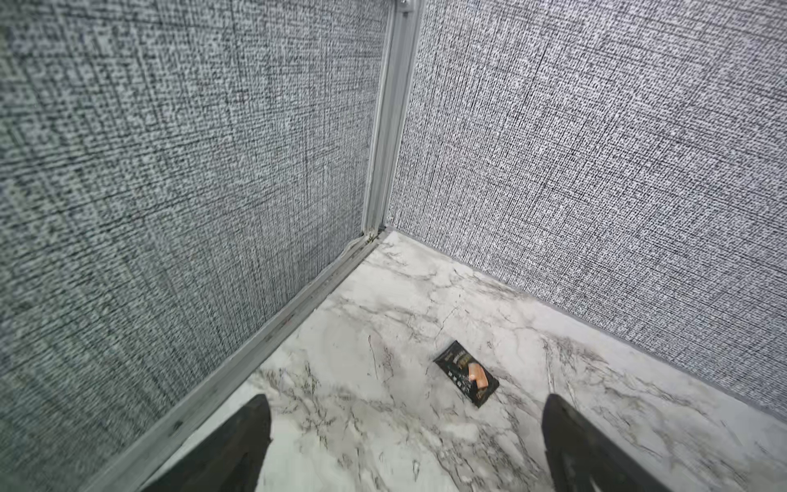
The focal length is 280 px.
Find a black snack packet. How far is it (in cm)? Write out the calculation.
Pixel: (465, 371)
Edges: (455, 384), (478, 362)
Apparent size = sqrt((478 - 455)**2 + (384 - 362)**2) = 32 px
Actual size ~ 3.9 cm
Distance = focal length * actual size / apparent size = 280 * 3.9 / 32 = 34.1 cm
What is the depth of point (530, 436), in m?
0.330
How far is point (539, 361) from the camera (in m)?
0.411
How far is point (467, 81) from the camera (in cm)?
43.2
